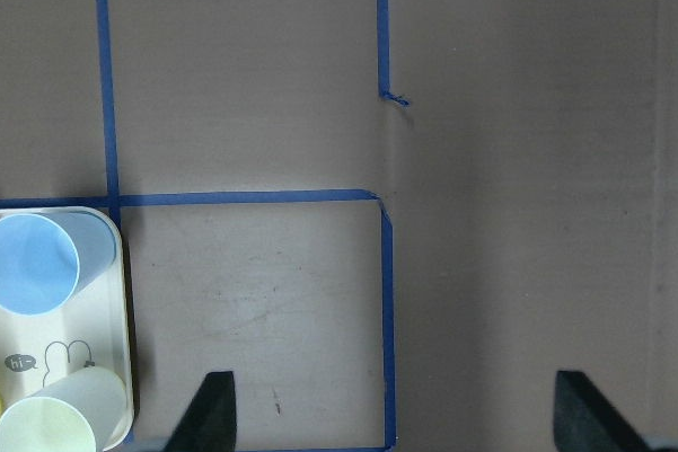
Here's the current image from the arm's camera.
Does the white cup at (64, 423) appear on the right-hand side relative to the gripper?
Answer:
No
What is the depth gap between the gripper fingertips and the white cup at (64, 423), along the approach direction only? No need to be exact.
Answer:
29 centimetres
